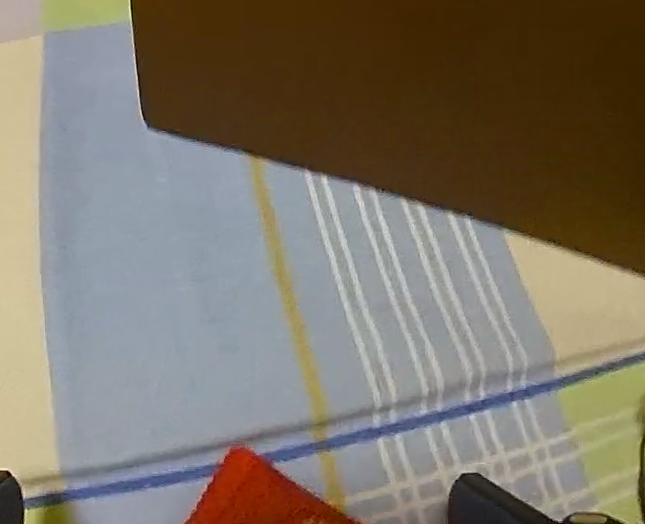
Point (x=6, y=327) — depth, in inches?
About 7.0 in from the camera.
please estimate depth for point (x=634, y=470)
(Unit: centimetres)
Maybe 18.8 cm.
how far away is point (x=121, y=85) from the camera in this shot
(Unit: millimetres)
The depth is 226 mm.
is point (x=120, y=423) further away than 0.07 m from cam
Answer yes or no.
Yes.
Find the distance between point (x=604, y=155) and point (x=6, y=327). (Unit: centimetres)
That's roughly 17.3 cm.
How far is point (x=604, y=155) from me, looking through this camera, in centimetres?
18.0 cm or so.
